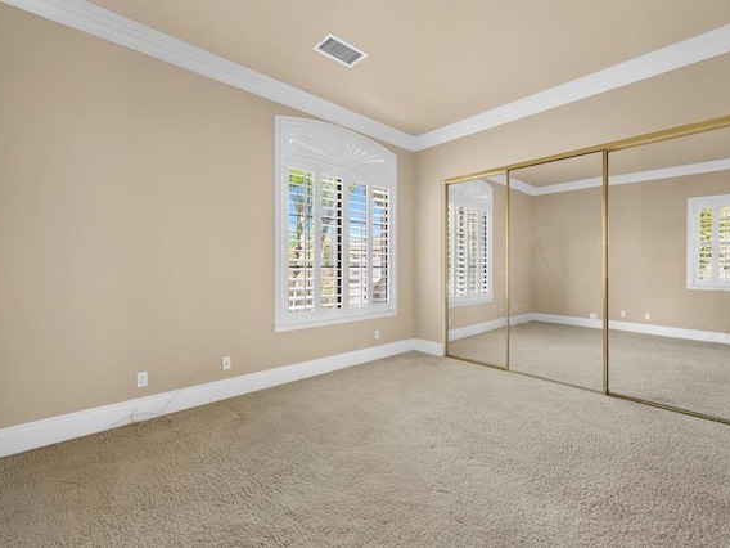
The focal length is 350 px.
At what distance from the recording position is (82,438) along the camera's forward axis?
2.34 m

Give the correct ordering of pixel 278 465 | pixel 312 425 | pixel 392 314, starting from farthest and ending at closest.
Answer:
1. pixel 392 314
2. pixel 312 425
3. pixel 278 465

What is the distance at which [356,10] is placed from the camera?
2.43 m

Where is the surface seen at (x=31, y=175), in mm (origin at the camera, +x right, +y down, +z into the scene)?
(-2128, -626, 2176)

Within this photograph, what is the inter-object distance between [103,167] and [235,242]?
1.09 metres

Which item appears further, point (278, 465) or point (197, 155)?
point (197, 155)

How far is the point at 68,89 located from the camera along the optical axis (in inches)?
91.0

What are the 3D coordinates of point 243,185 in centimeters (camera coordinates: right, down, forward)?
(-111, -80, 319)

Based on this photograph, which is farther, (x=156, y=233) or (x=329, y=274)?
(x=329, y=274)

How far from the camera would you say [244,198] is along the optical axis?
320 centimetres

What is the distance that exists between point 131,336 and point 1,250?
92 centimetres

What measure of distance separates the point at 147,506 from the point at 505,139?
437 cm

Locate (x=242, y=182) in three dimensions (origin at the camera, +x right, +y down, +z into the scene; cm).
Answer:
(-112, -84, 318)

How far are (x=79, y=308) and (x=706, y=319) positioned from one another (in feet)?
15.8

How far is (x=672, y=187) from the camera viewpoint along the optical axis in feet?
10.2

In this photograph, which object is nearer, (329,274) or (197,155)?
(197,155)

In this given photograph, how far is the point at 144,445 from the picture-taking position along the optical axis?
2277mm

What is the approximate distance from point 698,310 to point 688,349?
36 cm

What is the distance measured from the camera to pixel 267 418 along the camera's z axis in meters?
2.73

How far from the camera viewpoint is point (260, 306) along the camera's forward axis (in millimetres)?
3311

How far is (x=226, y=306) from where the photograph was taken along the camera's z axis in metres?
3.09

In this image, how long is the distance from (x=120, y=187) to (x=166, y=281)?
0.75 m

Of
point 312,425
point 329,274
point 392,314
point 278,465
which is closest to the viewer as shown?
point 278,465
